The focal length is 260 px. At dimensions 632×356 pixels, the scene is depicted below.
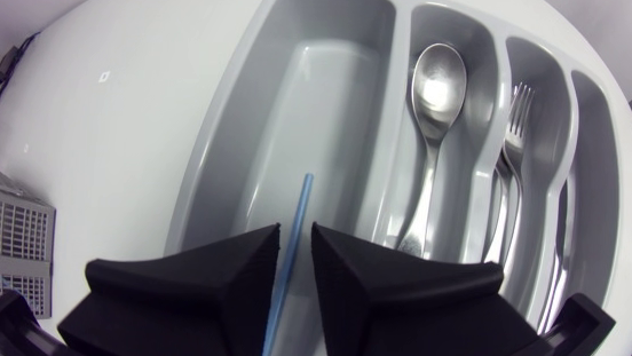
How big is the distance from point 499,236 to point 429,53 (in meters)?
0.13

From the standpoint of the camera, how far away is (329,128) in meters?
0.17

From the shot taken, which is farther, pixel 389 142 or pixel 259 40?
pixel 259 40

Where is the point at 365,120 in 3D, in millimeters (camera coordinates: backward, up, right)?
(-167, 37, 33)

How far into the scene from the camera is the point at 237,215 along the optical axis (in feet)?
0.51

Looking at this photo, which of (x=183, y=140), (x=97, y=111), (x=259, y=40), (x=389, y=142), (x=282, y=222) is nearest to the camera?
(x=389, y=142)

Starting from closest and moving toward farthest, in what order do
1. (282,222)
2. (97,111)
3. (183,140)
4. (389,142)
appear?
(389,142)
(282,222)
(183,140)
(97,111)

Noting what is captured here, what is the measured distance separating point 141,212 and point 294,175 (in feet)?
0.41

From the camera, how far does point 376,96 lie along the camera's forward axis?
0.16m

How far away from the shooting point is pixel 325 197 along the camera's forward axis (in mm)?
158

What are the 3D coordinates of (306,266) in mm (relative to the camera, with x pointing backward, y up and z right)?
(-149, -52, -5)

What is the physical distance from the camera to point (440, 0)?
12.2 cm

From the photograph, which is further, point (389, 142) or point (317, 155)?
point (317, 155)

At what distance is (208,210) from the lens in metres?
0.13

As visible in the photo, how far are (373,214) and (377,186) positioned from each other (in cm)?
1.2

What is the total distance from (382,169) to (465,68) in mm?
113

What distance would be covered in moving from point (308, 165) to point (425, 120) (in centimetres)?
8.0

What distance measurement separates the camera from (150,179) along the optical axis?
6.88 inches

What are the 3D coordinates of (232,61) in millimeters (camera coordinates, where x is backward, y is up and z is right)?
(-125, 63, -44)

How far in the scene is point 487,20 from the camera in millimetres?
116

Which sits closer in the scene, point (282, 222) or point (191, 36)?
point (282, 222)

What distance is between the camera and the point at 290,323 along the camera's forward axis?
0.458 feet

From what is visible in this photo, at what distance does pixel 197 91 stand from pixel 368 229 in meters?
0.17
